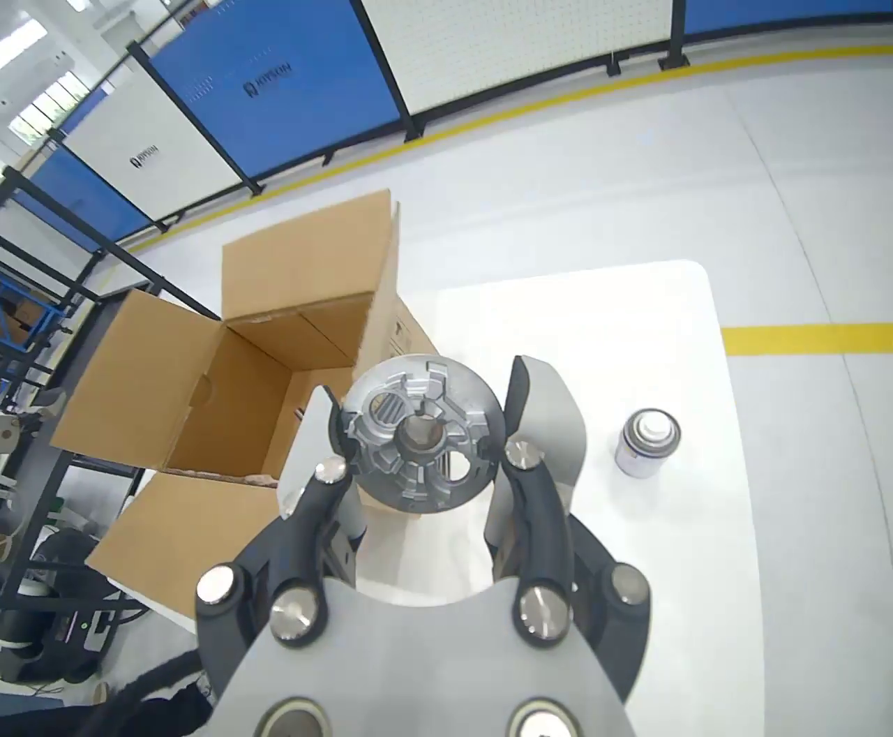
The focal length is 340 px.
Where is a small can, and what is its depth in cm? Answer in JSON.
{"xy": [649, 443], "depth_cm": 28.2}
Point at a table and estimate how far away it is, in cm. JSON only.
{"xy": [628, 336], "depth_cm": 42.2}
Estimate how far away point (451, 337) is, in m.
0.529
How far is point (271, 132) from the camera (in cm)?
232.3
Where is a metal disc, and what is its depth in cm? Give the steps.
Position in the image: (420, 482)
Edge pixels: (415, 354), (431, 513)
Span in pixels = √((431 - 415)² + (513 - 354)²) = 160 px
True span ≈ 5.7 cm
Distance = focal length × true span / span in pixels = 340 × 5.7 / 160 = 12.1 cm
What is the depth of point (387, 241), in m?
0.388
